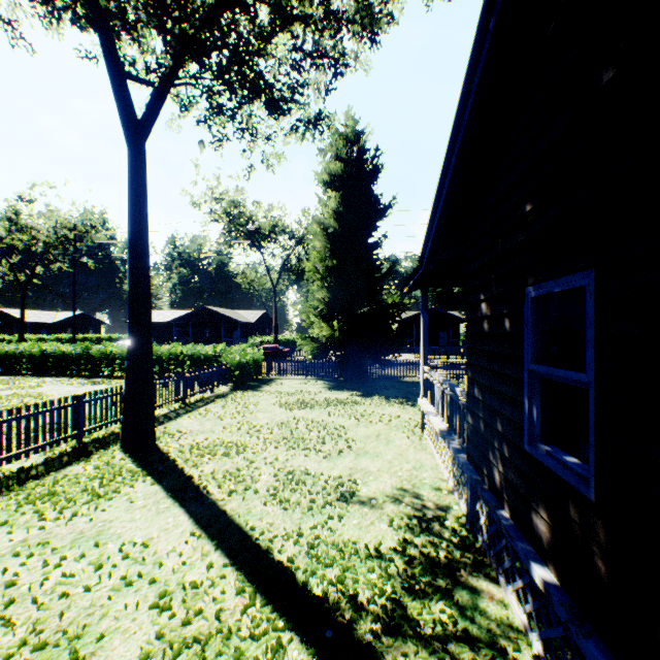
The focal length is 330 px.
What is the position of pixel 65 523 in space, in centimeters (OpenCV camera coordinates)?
(-426, 312, 532)

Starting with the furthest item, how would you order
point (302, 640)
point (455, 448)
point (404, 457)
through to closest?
point (404, 457)
point (455, 448)
point (302, 640)

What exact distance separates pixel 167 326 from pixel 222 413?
156 ft

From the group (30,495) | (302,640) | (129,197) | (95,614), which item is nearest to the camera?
(302,640)

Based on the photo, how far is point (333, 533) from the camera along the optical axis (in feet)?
16.5

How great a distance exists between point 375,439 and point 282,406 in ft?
16.5

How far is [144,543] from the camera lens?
4727 mm

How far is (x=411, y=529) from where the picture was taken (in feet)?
17.0

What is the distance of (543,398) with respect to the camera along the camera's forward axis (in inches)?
128

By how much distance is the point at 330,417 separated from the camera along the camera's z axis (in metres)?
12.0

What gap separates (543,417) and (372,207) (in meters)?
17.3

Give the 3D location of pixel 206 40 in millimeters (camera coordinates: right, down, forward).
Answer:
(-3025, -7102, 8102)

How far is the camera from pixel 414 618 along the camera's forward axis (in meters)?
3.52

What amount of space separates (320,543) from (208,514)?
2.07 m

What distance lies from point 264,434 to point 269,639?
264 inches

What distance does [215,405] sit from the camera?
13719 millimetres

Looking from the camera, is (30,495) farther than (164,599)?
Yes

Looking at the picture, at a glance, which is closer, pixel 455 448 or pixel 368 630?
pixel 368 630

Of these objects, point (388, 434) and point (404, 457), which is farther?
point (388, 434)

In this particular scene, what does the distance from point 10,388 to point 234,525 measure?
19353mm

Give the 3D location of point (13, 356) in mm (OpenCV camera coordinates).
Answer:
(-22329, 1858, 23312)

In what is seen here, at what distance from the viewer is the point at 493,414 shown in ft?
13.6

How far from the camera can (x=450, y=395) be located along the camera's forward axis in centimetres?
668
